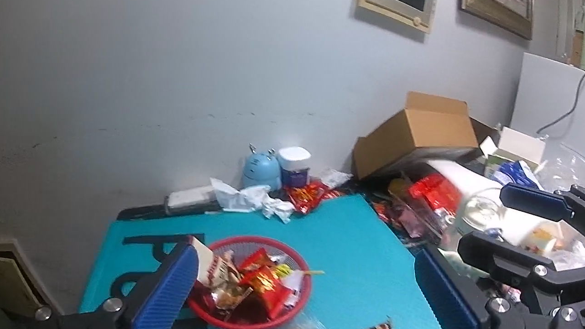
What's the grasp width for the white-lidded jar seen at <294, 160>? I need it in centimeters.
7 cm
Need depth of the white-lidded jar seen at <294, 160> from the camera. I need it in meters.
0.62 m
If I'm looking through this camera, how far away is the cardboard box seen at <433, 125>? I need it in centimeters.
56 cm
